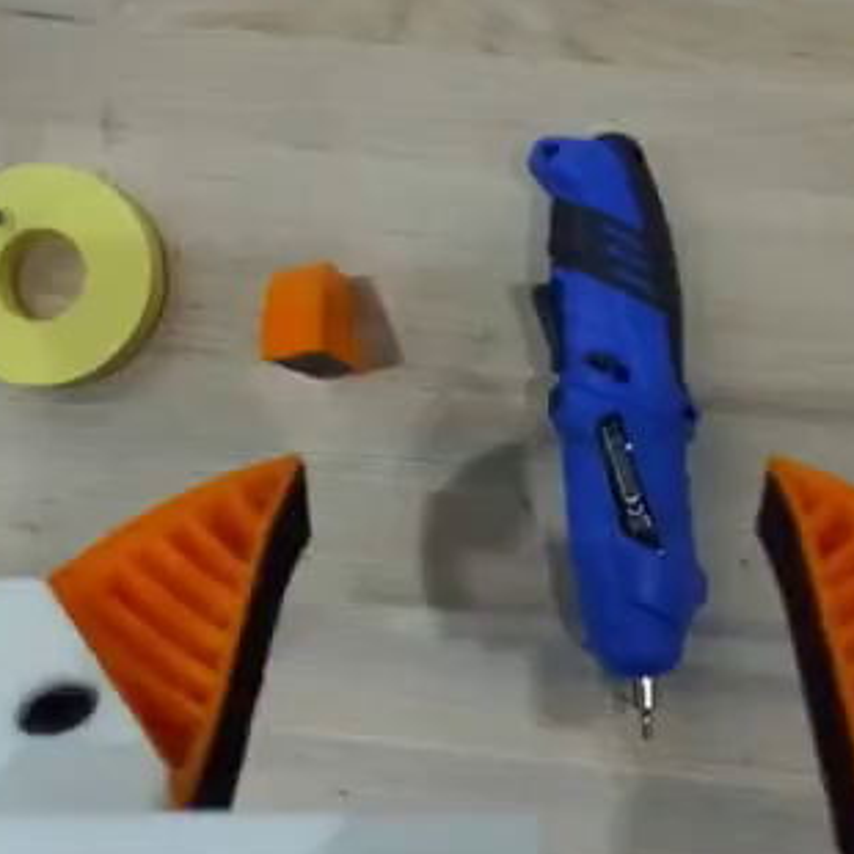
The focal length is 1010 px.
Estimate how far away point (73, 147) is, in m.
0.42
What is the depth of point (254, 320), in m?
0.42
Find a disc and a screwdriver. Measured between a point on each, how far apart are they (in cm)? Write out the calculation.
Disc: pixel (42, 274), depth: about 41.6 cm
Screwdriver: pixel (610, 411), depth: about 37.1 cm
Difference across the image: about 23.7 cm
Depth difference = 41.6 - 37.1 = 4.5 cm
Total distance = sqrt(difference across the image^2 + depth difference^2) = sqrt(23.7^2 + 4.5^2) = 24.1 cm
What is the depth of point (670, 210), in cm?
41.3
